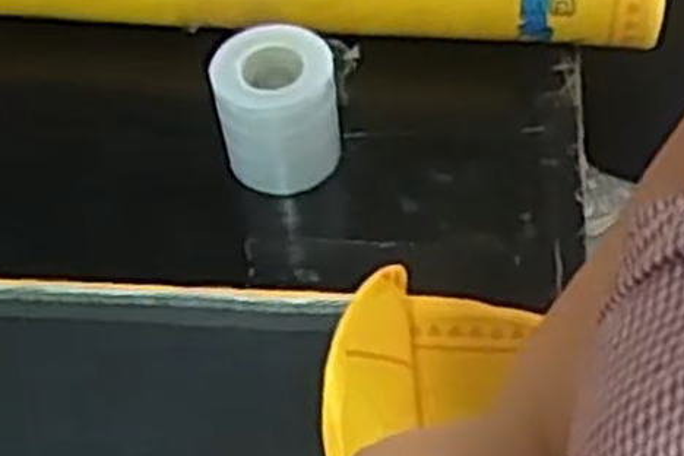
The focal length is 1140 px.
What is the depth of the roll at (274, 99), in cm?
60.4
